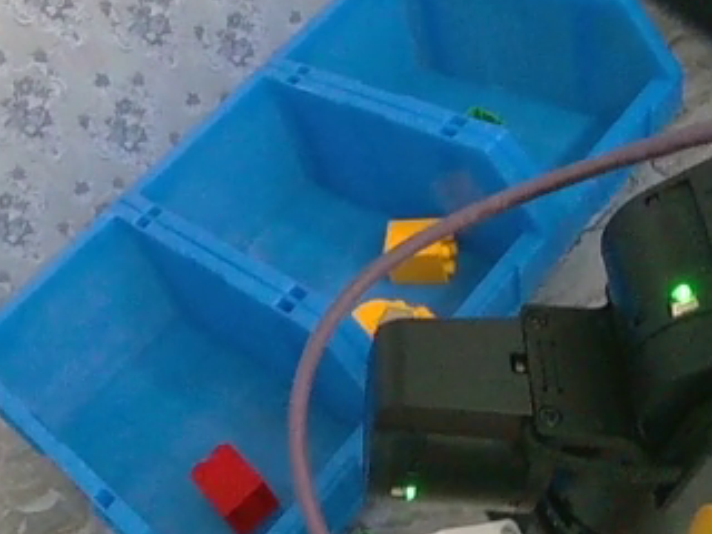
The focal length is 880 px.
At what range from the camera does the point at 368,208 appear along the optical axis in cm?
67.3

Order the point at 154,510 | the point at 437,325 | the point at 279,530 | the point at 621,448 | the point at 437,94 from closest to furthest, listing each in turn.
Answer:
the point at 621,448, the point at 437,325, the point at 279,530, the point at 154,510, the point at 437,94

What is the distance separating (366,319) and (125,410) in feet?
0.611

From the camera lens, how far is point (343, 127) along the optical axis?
0.615 m

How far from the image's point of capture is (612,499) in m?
0.289

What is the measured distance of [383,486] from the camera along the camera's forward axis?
0.304 metres

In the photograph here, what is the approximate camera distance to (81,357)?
595 mm

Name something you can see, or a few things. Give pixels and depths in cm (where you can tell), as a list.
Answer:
- green lego [483, 114]
- red lego [228, 488]: 51.9 cm

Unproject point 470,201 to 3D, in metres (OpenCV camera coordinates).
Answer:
(0.072, -0.043, 0.580)

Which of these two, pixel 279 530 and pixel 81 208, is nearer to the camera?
pixel 279 530

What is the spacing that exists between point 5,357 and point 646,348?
424 millimetres

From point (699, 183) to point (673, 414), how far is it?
0.066 meters

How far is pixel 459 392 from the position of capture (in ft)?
0.933

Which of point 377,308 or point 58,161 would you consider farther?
point 58,161

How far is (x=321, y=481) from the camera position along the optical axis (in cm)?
48.2

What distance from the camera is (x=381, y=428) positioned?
0.289 meters

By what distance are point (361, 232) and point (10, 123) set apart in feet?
0.884

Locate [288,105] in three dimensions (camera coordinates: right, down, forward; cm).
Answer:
(-5.1, -11.9, 64.1)
